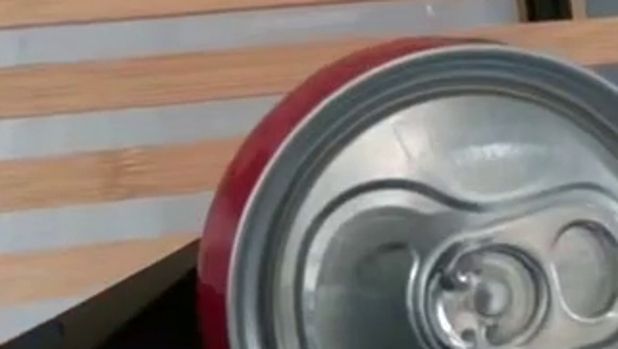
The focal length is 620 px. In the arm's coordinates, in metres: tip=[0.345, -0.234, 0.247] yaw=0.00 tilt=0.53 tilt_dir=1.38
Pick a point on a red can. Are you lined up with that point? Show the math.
Red can: at (472, 284)
Spot straight below the gripper: (444, 271)
Offset right in the picture ≈ -0.003 m
Offset up in the picture ≈ -0.001 m
Picture right, in the arm's axes = (cos(yaw), sin(yaw)) = (cos(0.00), sin(0.00)) = (1.000, 0.000)
Picture up, in the arm's axes = (-sin(yaw), cos(yaw)) = (0.000, 1.000)
Move = offset right · picture right + offset up · picture up = -0.003 · (1.000, 0.000) + (-0.001) · (0.000, 1.000) = (-0.003, -0.001) m
Goal = tip + move = (0.345, -0.234) + (-0.003, -0.001) = (0.342, -0.235) m
Length of the move = √((-0.003)² + (-0.001)²) = 0.003 m
Lined up (within 0.02 m)? 0.003 < 0.02, so yes
